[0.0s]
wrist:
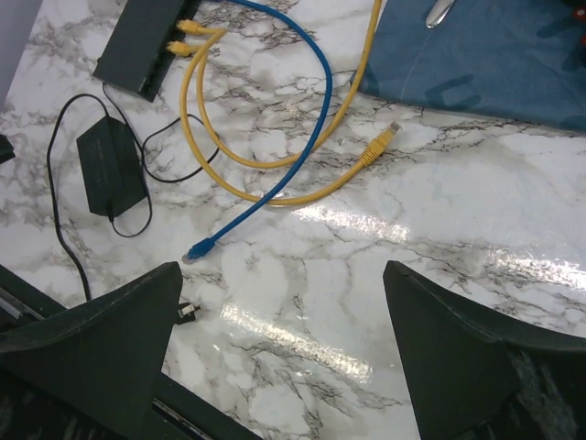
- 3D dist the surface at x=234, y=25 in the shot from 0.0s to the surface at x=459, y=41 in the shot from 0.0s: 251 millimetres
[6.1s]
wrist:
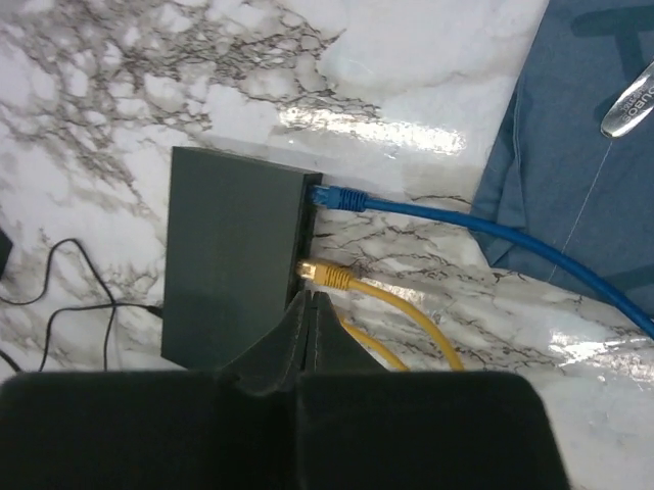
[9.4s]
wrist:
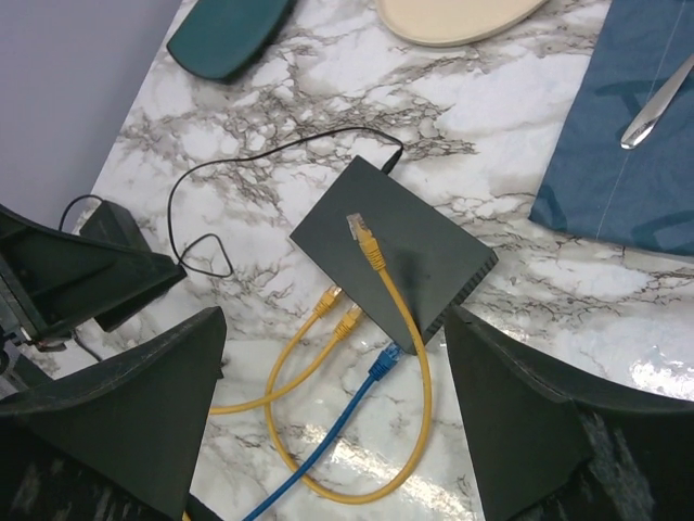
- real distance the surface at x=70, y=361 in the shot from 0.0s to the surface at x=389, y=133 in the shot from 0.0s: 276 millimetres
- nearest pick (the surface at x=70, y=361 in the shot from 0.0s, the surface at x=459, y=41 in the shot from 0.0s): the surface at x=70, y=361 in the shot from 0.0s
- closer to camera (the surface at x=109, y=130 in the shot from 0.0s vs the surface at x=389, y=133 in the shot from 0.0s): the surface at x=389, y=133 in the shot from 0.0s
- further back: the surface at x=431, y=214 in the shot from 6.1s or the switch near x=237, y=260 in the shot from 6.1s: the switch near x=237, y=260 in the shot from 6.1s
